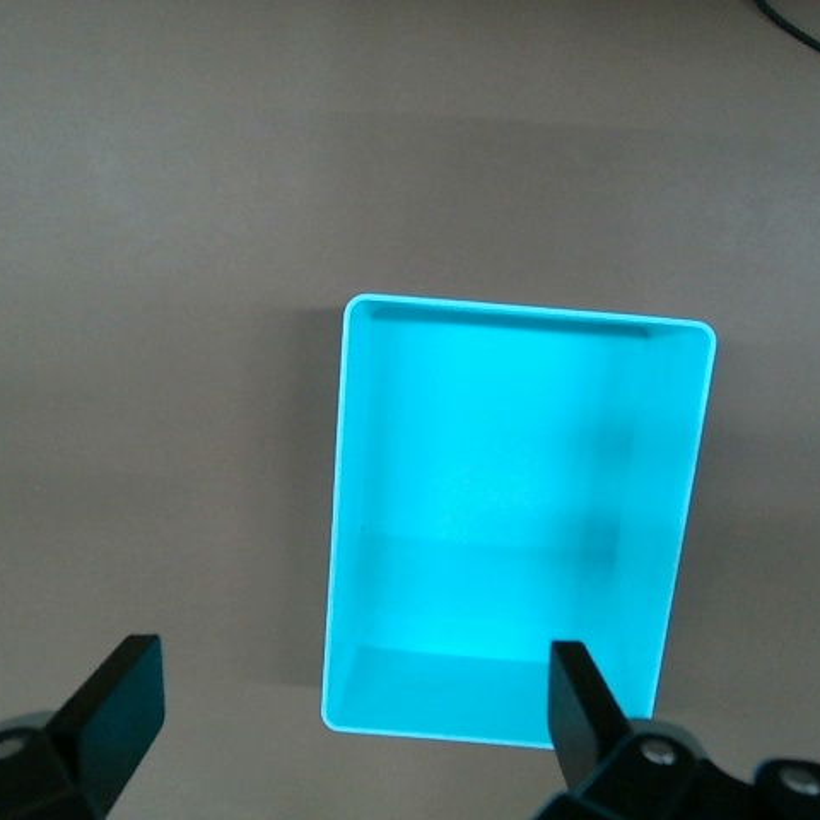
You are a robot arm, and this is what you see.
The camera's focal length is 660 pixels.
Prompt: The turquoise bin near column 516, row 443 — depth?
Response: 53.8 centimeters.

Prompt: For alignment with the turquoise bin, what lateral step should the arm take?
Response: 10.4 centimeters right.

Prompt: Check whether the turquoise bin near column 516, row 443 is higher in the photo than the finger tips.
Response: Yes.

